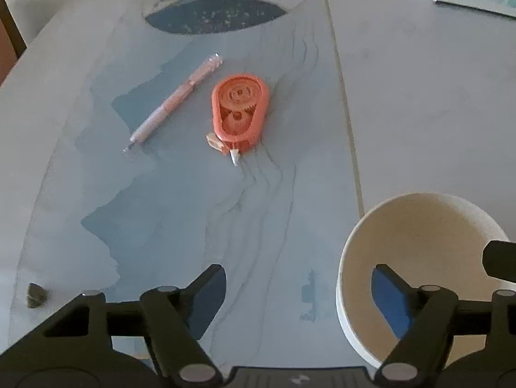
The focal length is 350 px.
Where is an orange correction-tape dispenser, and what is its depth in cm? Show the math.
Pixel: (238, 112)
Endpoints: (212, 112), (264, 123)
Size in the image = √((264 − 212)² + (123 − 112)²) = 53 px
Physical size ≈ 4.6 cm
Distance from the camera = focal length × physical size ÷ size in the image = 350 × 4.6 ÷ 53 = 30.4 cm
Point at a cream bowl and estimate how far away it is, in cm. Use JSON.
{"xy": [422, 250], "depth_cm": 19.6}
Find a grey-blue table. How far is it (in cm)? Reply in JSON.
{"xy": [464, 103], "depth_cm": 31.7}
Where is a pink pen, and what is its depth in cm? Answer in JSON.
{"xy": [174, 103], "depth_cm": 30.2}
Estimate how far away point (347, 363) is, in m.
0.200
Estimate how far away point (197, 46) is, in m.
0.355
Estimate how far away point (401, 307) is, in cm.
10.3
